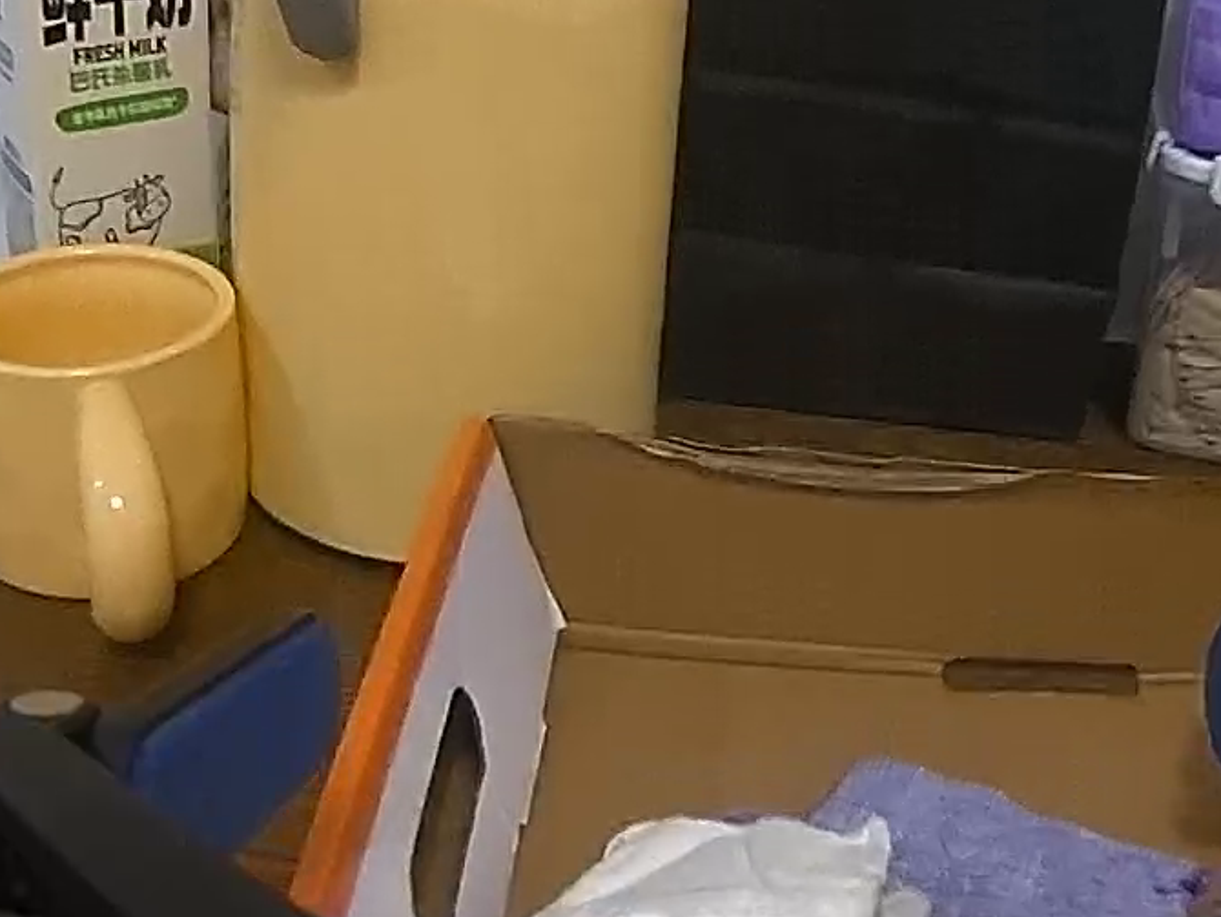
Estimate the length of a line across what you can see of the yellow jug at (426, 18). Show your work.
True size ≈ 13.0 cm
Opposite edges: (233, 8), (684, 32)
Apparent size = √((684 - 233)² + (32 - 8)²) = 452 px
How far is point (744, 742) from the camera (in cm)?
34.2
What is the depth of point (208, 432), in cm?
36.8
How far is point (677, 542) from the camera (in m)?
0.359
